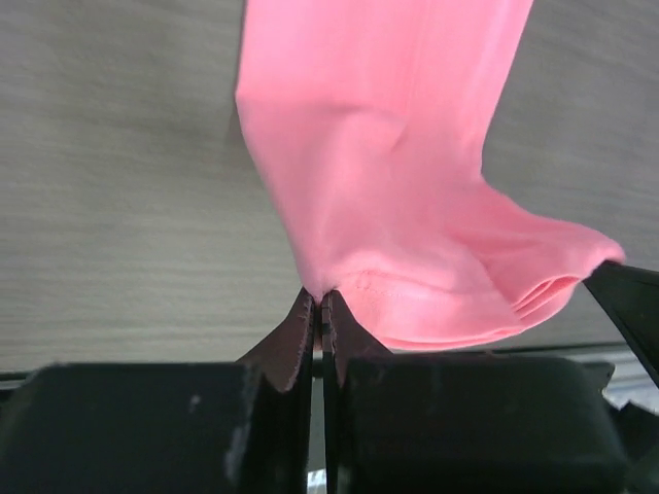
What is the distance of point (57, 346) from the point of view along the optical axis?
0.254 m

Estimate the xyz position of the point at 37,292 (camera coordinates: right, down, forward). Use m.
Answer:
(-0.175, 0.026, 0.239)

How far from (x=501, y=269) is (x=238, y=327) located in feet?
0.612

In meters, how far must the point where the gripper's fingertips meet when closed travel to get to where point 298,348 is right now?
0.059

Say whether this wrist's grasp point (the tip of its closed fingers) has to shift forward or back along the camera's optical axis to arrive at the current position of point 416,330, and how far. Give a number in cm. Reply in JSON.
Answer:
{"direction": "forward", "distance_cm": 2.9}

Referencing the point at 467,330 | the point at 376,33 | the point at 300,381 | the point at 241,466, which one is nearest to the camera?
the point at 241,466

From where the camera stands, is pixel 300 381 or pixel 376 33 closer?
pixel 300 381

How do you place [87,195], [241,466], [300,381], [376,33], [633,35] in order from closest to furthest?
[241,466] < [300,381] < [87,195] < [376,33] < [633,35]

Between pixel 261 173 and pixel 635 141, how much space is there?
370 mm

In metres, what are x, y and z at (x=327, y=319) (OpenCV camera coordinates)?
(-0.001, 0.020, 0.113)

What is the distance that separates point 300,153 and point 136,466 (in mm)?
220

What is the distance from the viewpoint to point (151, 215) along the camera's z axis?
0.812ft

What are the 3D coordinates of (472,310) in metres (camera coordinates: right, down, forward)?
(0.066, 0.028, 0.188)

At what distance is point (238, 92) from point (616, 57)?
1.051 ft

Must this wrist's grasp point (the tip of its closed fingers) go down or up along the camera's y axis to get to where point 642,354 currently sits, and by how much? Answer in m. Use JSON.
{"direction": "down", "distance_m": 0.030}

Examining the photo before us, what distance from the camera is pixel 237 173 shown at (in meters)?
0.258

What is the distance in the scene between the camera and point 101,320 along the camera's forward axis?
0.259m

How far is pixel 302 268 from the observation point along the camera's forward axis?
151mm

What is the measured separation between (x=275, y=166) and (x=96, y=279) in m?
0.132

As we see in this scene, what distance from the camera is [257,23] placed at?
0.751 ft

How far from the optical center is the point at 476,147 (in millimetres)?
310

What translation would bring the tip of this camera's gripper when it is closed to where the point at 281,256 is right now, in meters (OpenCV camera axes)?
(-0.032, -0.013, 0.141)

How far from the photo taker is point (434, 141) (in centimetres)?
29.1

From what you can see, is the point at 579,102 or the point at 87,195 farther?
the point at 579,102

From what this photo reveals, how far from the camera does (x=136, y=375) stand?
0.033m

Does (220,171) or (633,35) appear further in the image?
(633,35)

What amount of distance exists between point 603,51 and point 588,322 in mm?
289
